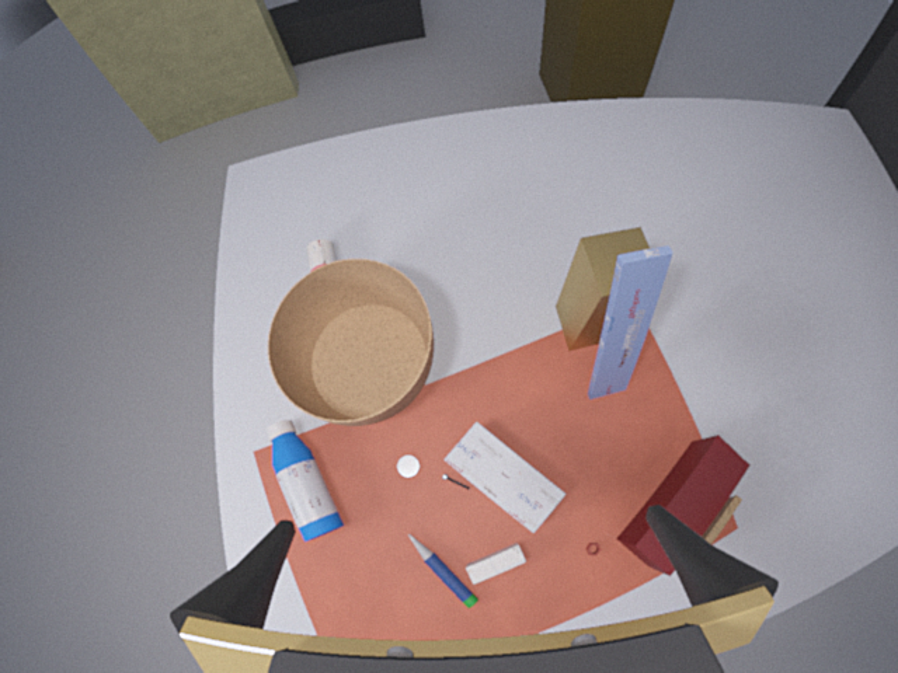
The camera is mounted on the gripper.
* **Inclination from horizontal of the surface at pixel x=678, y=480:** 89 deg
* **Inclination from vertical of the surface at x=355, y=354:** 90 deg
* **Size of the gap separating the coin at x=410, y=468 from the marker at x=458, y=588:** 5.9 centimeters
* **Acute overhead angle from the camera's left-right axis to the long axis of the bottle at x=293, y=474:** 63 deg
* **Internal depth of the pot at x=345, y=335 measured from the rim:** 8.4 centimeters
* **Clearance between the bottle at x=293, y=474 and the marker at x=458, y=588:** 6.4 centimeters
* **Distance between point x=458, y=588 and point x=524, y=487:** 12.6 centimeters
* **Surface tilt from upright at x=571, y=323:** 0 deg
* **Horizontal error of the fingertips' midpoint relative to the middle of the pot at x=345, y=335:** 18.6 centimeters
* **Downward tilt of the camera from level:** 71 deg
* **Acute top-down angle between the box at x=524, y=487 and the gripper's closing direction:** 42 deg
